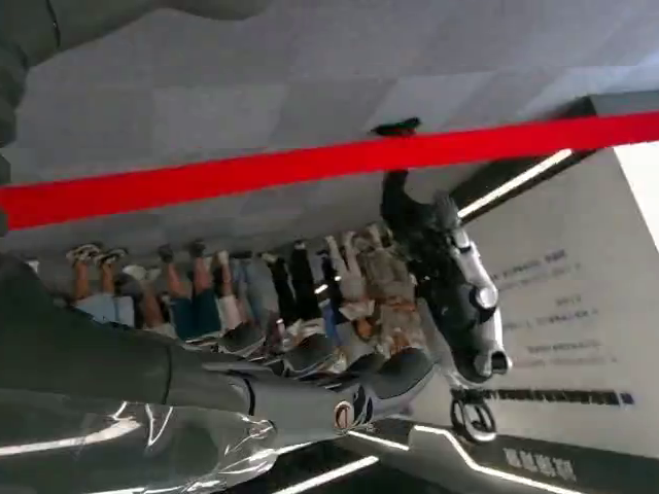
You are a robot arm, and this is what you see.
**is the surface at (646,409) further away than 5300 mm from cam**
no

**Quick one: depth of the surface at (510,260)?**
272.0 cm

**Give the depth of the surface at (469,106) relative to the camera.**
227.2 cm

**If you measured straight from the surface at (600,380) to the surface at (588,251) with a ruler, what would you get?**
69.0 cm

